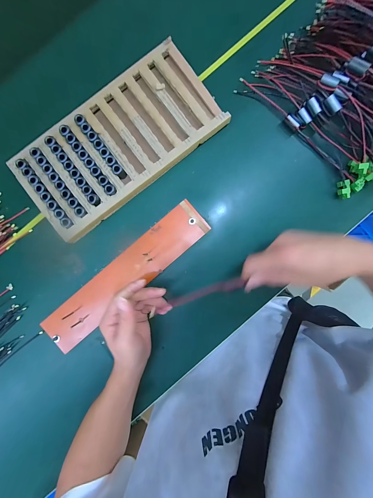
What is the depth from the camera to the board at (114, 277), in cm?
37.2
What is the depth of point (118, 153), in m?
0.345
